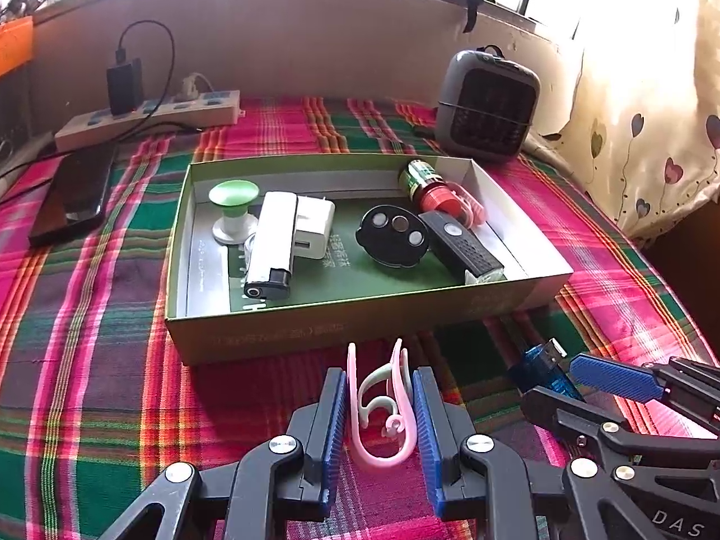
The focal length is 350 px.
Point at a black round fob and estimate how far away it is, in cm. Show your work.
Pixel: (392, 233)
Edge pixels: (360, 223), (426, 250)
Span in pixels = sqrt((426 - 360)^2 + (250 - 223)^2) = 71 px
Physical span ≈ 4.7 cm
Depth = focal length * physical span / span in pixels = 350 * 4.7 / 71 = 23.2 cm
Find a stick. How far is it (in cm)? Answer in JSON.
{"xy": [542, 368], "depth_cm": 16.7}
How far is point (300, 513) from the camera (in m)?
0.06
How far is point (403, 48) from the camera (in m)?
0.43
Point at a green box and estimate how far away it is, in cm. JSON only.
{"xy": [321, 329], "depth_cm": 15.7}
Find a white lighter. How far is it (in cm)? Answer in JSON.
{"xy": [274, 245], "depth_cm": 17.5}
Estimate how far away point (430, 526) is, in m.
0.12
